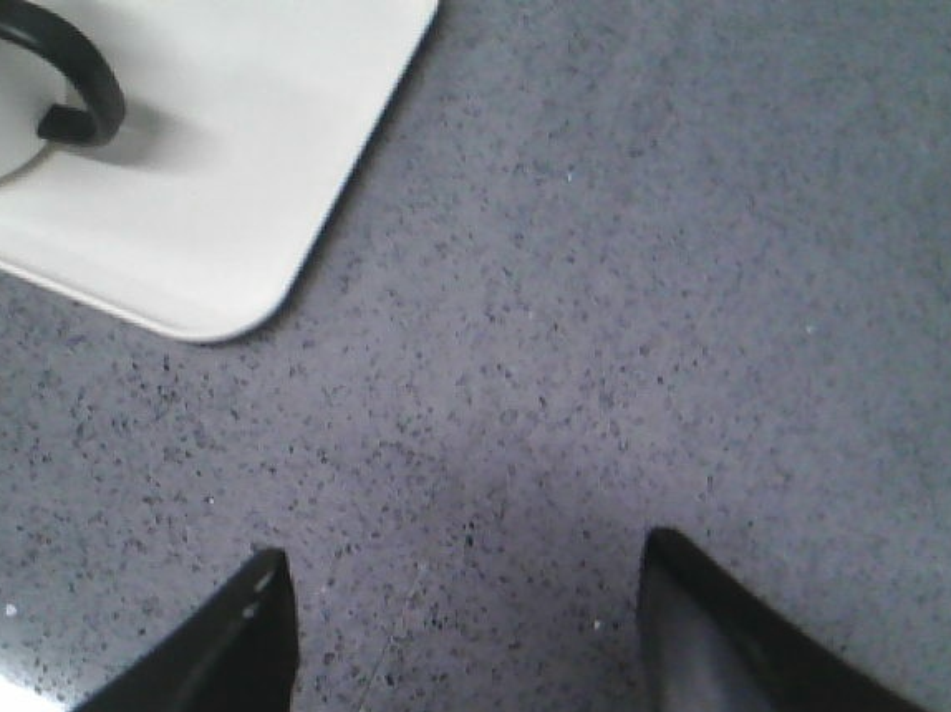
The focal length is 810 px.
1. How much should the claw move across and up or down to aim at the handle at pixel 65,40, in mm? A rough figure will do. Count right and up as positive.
-134, 81
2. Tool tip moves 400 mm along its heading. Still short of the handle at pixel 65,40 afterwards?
No
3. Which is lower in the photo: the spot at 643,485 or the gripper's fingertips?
The gripper's fingertips
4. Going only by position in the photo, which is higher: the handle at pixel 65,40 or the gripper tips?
The handle at pixel 65,40
